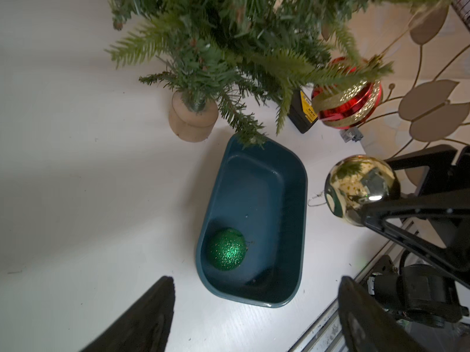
[request] Looking from the camera, should the label 'the glittery green ball at pixel [227, 248] is on the right of the shiny gold ball at pixel [362, 181]' be rejected?
[reply] Yes
[request] If the glittery green ball at pixel [227, 248] slides left in the image, does the sideways gap between it and the shiny gold ball at pixel [362, 181] get smaller?
[reply] No
[request] If you ran a tape measure from the lens to each object, which of the shiny gold ball at pixel [362, 181] or the glittery green ball at pixel [227, 248] would give the smaller reading?
[reply] The shiny gold ball
[request] Rotating the picture 90 degrees counterclockwise, which would sit farther left, the shiny gold ball at pixel [362, 181] or the glittery green ball at pixel [227, 248]?
[reply] The shiny gold ball
